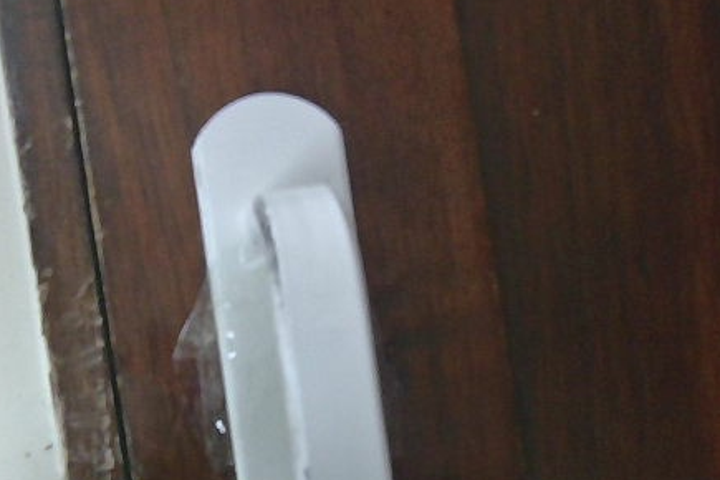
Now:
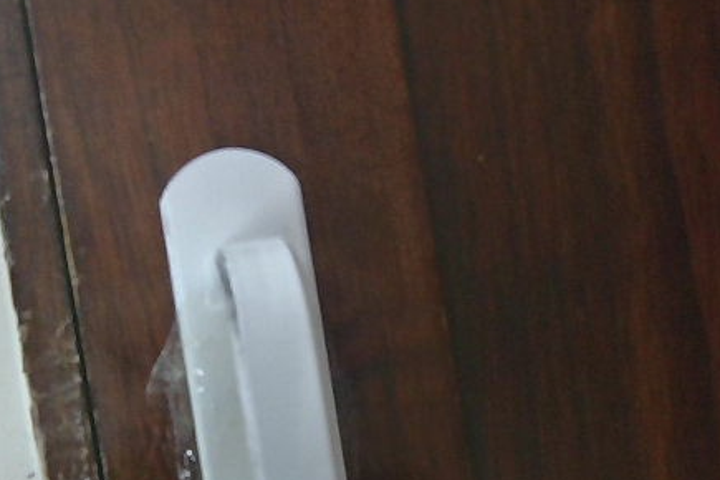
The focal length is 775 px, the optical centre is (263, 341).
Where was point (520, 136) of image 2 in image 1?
[580, 90]
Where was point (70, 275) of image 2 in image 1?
[94, 230]
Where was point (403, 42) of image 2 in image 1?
out of view
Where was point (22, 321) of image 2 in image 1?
[41, 280]
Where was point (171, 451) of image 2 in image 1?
[199, 422]
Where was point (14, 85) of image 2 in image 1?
[37, 25]
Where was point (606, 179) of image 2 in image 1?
[672, 138]
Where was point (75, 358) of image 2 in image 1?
[98, 320]
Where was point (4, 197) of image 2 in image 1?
[24, 145]
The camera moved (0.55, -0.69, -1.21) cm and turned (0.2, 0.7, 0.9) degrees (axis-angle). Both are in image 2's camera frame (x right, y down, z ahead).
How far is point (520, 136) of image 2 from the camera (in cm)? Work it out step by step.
Match in image 1: (580, 90)
Lens distortion: small
Without the rotation = (580, 90) rotated by (-0.2, -0.7, -0.9) degrees = (565, 89)
Shift in y = 89 - 136 = -47 px
Pixels from centre = 89 - 341 = -252 px
Depth = (focal length * move down - pixels from centre * move ahead) / shift = (775 * (-0.69) - (-252) * (-1.21)) / (-47) = (-534.75 - 304.92) / (-47) = -839.67 / (-47) = 17.9 cm
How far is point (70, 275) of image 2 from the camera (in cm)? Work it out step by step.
Match in image 1: (94, 230)
Lens distortion: small
Without the rotation = (94, 230) rotated by (-0.2, -0.7, -0.9) degrees = (82, 235)
Shift in y = 235 - 275 = -40 px
Pixels from centre = 235 - 341 = -106 px
Depth = (focal length * move down - pixels from centre * move ahead) / shift = (775 * (-0.69) - (-106) * (-1.21)) / (-40) = (-534.75 - 128.26) / (-40) = -663.01 / (-40) = 16.6 cm
